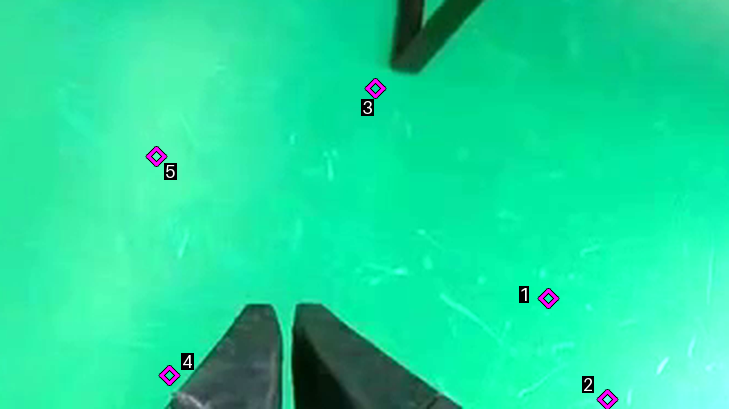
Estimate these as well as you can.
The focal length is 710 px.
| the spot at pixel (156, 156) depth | 10.0 inches. |
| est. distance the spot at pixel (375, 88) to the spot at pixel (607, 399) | 5.8 inches. |
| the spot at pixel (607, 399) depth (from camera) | 11.3 inches. |
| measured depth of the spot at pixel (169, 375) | 9.3 inches. |
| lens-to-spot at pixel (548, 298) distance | 11.4 inches. |
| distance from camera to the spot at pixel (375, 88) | 11.4 inches. |
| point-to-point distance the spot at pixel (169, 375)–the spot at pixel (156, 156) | 3.1 inches. |
